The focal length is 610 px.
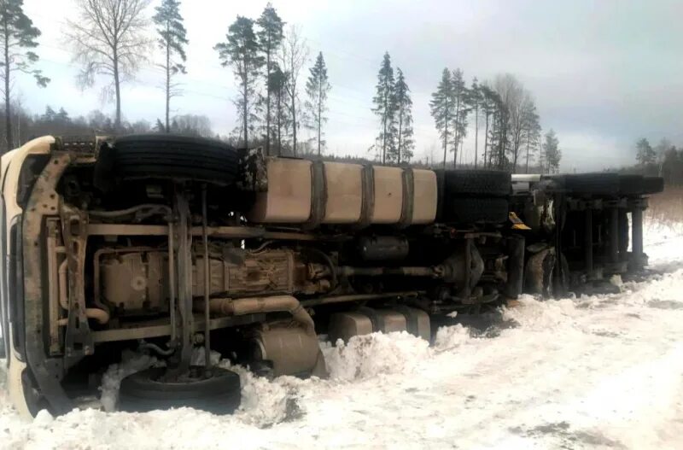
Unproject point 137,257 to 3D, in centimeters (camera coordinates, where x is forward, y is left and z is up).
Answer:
(438, 147, -23)

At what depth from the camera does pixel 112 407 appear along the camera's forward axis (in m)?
4.09

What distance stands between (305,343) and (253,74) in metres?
28.2

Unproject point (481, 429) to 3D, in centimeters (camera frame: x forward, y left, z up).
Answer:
(358, -82, -120)

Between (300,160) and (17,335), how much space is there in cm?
254

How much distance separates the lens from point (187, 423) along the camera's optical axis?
11.0 feet

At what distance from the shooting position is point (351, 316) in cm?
576

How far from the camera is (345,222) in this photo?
573 cm

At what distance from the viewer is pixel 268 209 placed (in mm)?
4992

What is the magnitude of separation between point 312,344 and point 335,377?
0.35m

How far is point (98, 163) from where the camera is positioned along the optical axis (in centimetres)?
405

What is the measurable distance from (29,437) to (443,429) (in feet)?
7.33

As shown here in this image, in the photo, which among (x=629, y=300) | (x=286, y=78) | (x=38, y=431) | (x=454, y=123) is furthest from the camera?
(x=454, y=123)

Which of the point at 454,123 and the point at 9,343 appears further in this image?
the point at 454,123

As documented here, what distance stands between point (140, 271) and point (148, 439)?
150 centimetres

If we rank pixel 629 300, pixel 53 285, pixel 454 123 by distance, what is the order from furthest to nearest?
pixel 454 123 → pixel 629 300 → pixel 53 285

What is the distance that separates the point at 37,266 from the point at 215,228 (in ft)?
4.17

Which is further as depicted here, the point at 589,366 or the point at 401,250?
the point at 401,250

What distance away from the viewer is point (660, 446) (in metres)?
3.31

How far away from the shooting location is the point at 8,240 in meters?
4.02

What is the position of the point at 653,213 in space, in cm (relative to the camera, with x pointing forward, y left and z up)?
(2195, -1125, 43)

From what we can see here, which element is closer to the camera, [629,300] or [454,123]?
[629,300]

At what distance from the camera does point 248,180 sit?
189 inches
